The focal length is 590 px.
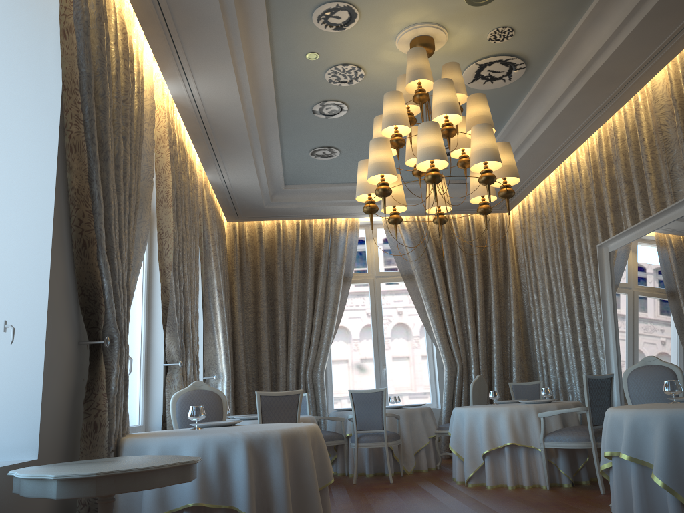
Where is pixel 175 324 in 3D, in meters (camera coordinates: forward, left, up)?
(6.03, 1.70, -0.70)

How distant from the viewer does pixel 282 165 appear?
28.0 feet

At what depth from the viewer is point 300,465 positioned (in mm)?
3823

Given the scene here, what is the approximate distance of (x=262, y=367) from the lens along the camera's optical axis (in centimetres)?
953

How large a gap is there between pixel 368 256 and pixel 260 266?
197 cm

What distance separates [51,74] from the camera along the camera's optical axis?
374 cm

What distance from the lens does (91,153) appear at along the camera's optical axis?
12.4 ft

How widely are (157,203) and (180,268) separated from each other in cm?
73

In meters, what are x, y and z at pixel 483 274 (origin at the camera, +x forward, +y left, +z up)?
(10.41, -2.48, -0.32)

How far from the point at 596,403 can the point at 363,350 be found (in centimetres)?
1099

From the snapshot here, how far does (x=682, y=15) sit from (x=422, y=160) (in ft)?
8.85

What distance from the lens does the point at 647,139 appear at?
6.48 m

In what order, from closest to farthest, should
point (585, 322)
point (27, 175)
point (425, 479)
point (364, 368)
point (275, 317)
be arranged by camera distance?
1. point (27, 175)
2. point (425, 479)
3. point (585, 322)
4. point (275, 317)
5. point (364, 368)

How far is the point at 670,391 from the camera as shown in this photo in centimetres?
430

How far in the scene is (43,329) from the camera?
11.0ft

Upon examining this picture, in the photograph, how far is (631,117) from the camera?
22.3 ft

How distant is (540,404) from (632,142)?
3138 mm

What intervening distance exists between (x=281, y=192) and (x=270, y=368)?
9.32ft

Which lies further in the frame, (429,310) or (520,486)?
(429,310)

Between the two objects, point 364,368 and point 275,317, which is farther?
point 364,368

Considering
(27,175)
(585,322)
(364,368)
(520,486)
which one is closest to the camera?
(27,175)

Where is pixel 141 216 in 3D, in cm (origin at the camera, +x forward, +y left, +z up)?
(504, 171, 34)

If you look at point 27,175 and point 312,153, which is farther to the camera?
point 312,153
